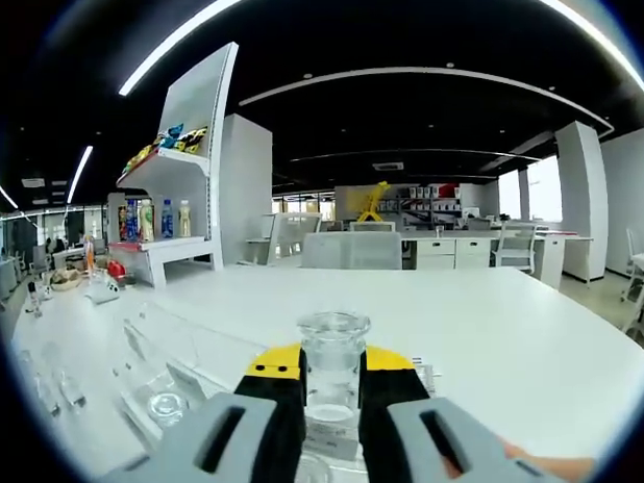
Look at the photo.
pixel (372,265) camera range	36.7 inches
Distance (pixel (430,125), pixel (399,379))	172.8 inches
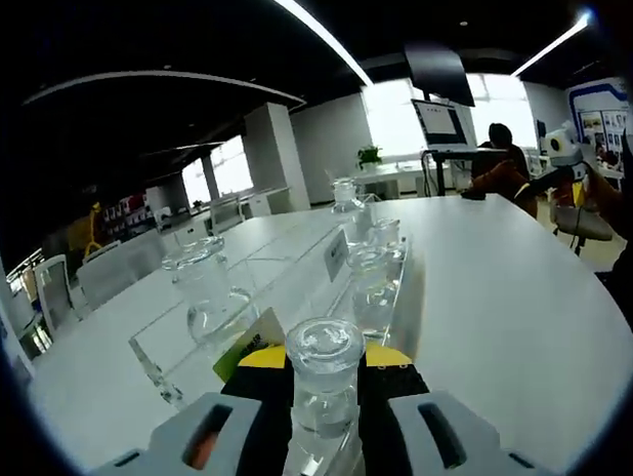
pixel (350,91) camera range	165.1 inches
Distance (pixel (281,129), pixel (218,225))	109.0 inches
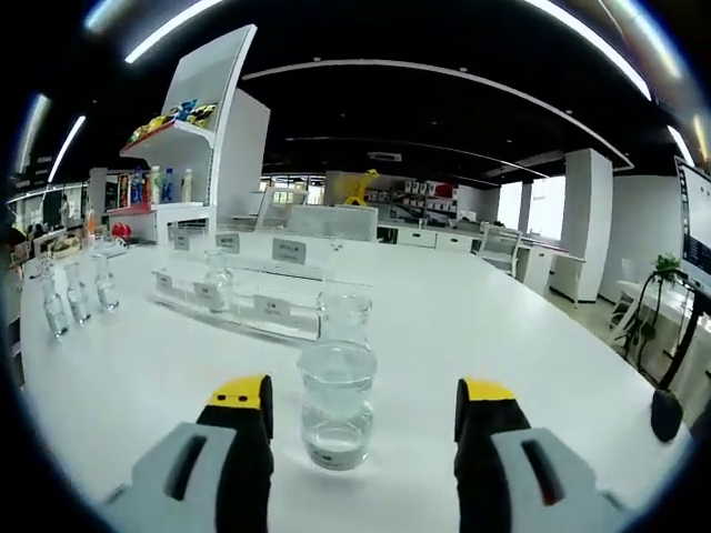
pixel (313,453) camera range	4.1 inches
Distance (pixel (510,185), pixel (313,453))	240.9 inches
